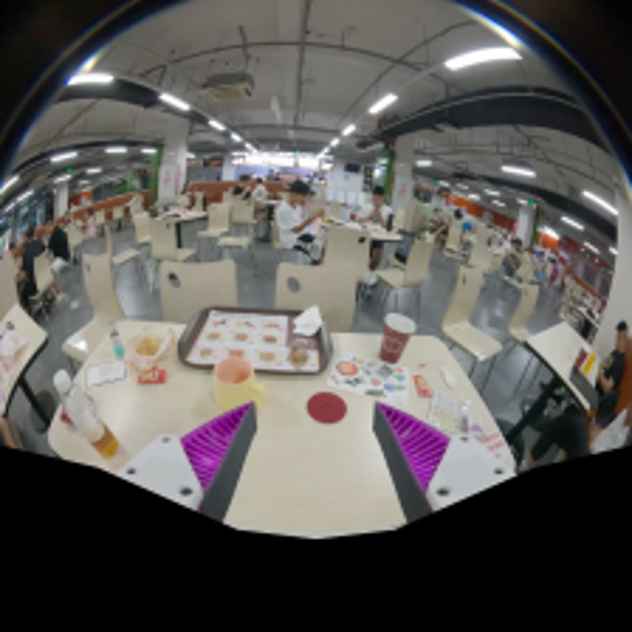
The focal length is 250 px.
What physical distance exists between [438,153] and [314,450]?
8.339 meters

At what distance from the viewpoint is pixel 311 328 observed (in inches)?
29.63

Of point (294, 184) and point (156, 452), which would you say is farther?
point (294, 184)

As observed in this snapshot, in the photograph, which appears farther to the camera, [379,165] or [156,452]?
[379,165]

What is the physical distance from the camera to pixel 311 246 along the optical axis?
2.592 meters

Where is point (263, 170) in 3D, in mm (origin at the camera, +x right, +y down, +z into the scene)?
(-1691, -4646, 6833)

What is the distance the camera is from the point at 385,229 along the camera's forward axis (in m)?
2.597

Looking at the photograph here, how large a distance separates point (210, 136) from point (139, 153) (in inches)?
101.47

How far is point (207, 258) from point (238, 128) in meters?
5.390

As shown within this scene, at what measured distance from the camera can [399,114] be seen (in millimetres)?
4448

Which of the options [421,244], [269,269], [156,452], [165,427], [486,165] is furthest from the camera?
[486,165]

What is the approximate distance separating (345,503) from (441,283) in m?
4.194

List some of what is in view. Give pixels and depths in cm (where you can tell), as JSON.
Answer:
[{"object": "small red round coaster", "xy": [325, 407], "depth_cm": 52.5}, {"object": "cream table", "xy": [297, 466], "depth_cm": 39.2}, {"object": "dark red cup", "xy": [396, 337], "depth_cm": 62.4}, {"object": "orange drink", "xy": [97, 427]}, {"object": "tray", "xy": [255, 342], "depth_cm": 68.5}]

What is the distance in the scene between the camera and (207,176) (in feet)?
21.128

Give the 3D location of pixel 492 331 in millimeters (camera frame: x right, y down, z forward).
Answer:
(2208, 205, 2511)

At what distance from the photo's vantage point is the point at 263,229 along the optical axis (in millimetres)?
4694

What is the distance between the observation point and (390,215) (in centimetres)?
258.8

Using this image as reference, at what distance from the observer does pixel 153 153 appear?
515.0 cm
